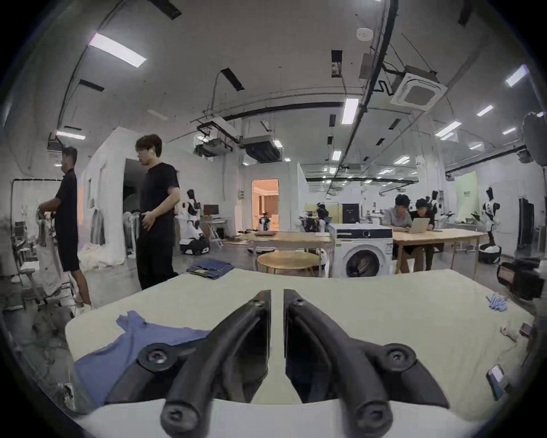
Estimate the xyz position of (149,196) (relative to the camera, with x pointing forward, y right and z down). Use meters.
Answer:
(1.100, -1.043, -0.197)

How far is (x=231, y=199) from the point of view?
20.462ft

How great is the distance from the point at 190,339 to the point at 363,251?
147.2 cm

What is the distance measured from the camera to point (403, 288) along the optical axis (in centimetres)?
67.4

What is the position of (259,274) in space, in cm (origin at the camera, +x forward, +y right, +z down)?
(107.3, -9.9, 37.6)

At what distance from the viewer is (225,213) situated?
625.8 cm

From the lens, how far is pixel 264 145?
521.7 cm

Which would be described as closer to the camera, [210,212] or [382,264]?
[382,264]

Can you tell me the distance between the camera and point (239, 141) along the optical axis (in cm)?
558.0

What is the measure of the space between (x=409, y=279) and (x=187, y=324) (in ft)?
4.030

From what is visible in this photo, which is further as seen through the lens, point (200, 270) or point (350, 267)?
point (350, 267)

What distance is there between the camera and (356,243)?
4.422ft

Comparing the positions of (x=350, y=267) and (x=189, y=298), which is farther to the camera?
(x=350, y=267)

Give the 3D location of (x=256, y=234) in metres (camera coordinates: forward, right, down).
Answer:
(1.825, -0.198, 0.167)

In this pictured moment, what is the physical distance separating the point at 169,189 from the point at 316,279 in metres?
1.291

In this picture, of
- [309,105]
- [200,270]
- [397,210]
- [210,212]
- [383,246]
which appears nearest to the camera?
[200,270]

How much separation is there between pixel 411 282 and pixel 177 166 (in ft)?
18.583

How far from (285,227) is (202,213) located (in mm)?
3226

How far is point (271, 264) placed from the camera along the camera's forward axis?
171.7cm

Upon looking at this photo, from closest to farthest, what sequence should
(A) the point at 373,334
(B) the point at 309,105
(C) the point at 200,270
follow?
(A) the point at 373,334
(C) the point at 200,270
(B) the point at 309,105

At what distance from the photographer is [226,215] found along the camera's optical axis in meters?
6.254

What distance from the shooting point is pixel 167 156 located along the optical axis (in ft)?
12.956

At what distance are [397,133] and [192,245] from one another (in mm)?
10001
